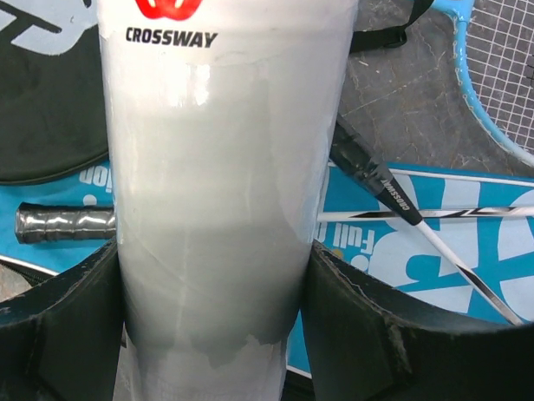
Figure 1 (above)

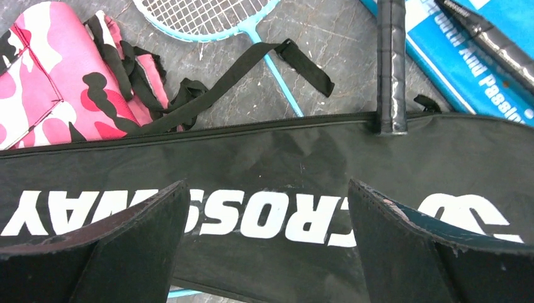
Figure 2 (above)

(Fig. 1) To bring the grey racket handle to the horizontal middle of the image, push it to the right.
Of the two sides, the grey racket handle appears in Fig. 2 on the right.
